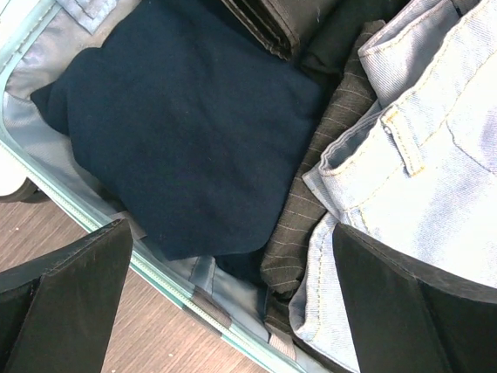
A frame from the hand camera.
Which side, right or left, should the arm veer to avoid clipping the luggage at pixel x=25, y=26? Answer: Right
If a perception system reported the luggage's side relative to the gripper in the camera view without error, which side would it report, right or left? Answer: Left
